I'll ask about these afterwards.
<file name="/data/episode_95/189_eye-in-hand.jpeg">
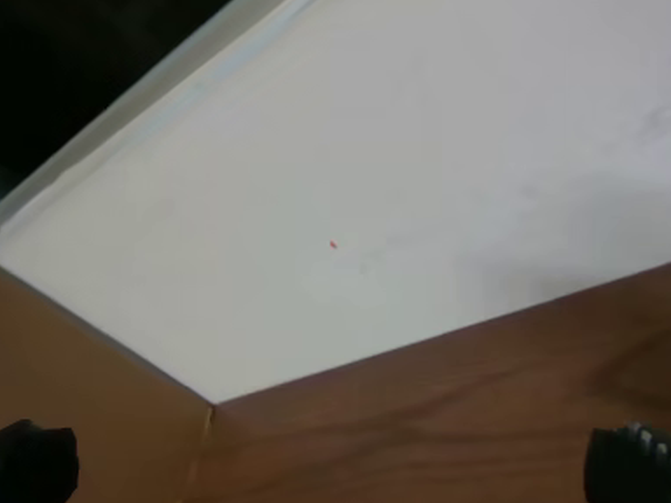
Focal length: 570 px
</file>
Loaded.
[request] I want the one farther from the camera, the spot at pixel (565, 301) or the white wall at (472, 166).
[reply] spot at pixel (565, 301)
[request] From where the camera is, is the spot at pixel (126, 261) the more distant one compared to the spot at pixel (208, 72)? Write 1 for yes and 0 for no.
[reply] 1
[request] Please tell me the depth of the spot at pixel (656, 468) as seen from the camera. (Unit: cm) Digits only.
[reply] 7.7
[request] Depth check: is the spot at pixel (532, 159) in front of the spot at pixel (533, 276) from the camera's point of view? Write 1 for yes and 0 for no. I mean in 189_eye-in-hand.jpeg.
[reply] 1
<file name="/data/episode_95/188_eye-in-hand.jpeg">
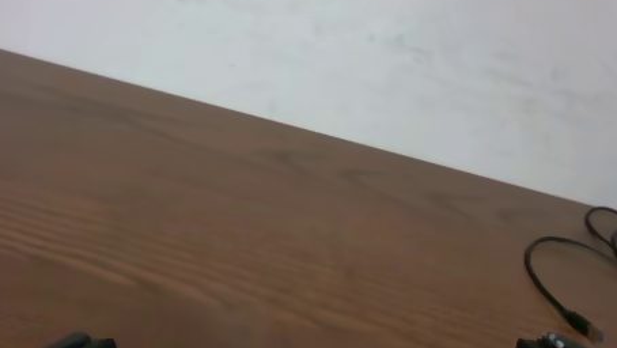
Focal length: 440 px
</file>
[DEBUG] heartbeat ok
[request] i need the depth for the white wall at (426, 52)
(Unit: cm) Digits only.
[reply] 56.5
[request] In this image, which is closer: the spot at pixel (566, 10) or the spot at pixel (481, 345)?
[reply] spot at pixel (481, 345)
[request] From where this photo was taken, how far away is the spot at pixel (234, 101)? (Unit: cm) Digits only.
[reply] 61.6
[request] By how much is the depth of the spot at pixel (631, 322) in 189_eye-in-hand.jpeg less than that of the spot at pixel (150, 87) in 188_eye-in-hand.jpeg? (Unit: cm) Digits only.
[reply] 14.0
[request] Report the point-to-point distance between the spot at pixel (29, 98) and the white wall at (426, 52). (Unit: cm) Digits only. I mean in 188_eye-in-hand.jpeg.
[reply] 47.3
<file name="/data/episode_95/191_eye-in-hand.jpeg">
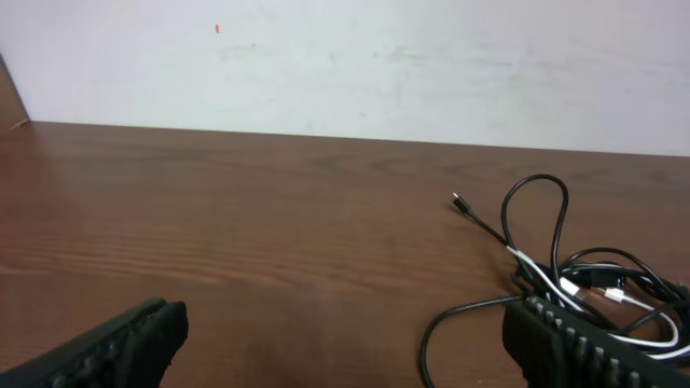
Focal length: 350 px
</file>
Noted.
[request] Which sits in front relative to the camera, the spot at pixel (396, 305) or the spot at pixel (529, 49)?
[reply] spot at pixel (396, 305)
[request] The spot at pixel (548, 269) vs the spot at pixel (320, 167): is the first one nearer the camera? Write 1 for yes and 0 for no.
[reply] 1
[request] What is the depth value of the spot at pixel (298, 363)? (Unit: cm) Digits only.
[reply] 25.6
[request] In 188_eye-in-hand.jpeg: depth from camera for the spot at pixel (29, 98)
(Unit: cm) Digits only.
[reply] 51.0
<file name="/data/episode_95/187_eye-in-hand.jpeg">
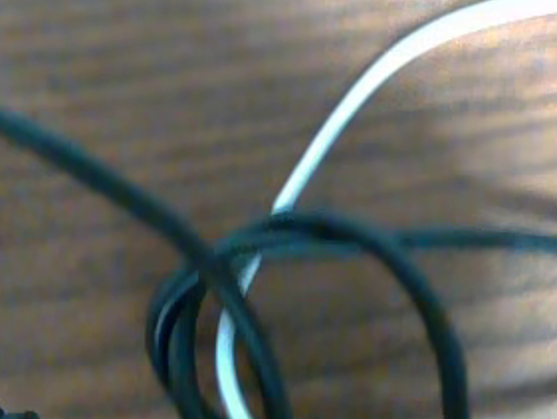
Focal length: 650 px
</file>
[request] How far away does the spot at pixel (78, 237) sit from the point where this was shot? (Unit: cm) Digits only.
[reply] 12.2
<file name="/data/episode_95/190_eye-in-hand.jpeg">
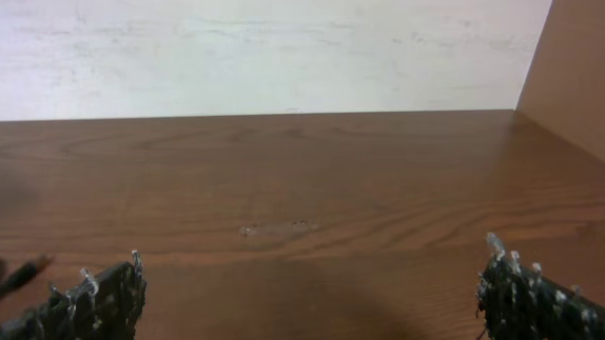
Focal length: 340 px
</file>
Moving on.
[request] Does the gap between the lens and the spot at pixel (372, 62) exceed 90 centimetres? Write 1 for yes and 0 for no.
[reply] 0
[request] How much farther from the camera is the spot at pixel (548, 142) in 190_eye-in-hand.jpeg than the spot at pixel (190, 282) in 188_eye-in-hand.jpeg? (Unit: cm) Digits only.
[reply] 23.6
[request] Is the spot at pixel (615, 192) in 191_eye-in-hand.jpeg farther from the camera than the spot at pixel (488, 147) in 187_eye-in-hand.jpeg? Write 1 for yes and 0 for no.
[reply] 1
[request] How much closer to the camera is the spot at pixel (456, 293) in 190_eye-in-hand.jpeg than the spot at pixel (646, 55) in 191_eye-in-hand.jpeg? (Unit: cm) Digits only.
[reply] 24.5
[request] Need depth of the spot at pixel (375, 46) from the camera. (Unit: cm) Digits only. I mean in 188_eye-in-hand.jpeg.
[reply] 56.7
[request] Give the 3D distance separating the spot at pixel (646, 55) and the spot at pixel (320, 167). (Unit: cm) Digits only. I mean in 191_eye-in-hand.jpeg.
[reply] 53.8
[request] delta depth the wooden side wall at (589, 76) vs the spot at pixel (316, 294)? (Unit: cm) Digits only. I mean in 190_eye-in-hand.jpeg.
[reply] 23.9
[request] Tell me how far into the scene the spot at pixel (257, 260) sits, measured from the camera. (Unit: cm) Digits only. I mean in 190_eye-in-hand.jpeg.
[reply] 32.2
